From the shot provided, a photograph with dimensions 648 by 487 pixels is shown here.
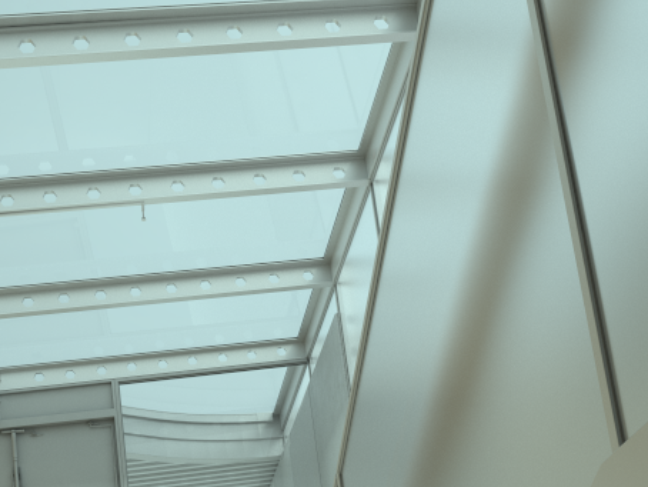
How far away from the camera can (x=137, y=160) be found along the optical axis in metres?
9.03

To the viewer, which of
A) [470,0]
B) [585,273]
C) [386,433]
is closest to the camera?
[585,273]

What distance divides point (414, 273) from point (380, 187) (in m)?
7.03

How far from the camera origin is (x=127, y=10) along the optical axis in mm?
7589

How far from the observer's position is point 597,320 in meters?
1.38

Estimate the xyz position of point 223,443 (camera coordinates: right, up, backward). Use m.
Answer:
(-0.99, -1.92, -11.86)

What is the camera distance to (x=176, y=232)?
10.1 metres

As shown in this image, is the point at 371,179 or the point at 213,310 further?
the point at 213,310

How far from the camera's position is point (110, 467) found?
458 inches

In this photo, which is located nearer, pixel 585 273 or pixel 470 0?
pixel 585 273

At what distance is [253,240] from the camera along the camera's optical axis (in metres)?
10.4

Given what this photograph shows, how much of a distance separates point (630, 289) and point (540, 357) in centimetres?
28

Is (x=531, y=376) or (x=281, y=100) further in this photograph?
(x=281, y=100)

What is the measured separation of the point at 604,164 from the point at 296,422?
1088 cm

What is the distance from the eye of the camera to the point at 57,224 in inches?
379

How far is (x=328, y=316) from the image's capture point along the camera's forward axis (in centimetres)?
1128

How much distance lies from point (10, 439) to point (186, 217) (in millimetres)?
3286

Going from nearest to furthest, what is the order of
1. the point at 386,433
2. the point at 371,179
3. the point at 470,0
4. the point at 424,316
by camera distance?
1. the point at 470,0
2. the point at 424,316
3. the point at 386,433
4. the point at 371,179

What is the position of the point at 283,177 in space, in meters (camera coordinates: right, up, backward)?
(-0.30, 0.45, -9.35)

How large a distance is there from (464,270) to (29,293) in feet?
29.5

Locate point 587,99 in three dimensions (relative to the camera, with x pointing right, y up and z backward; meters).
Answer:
(0.29, 0.15, -1.43)

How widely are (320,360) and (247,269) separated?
4.25 feet

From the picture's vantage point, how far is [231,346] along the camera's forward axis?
1231 centimetres
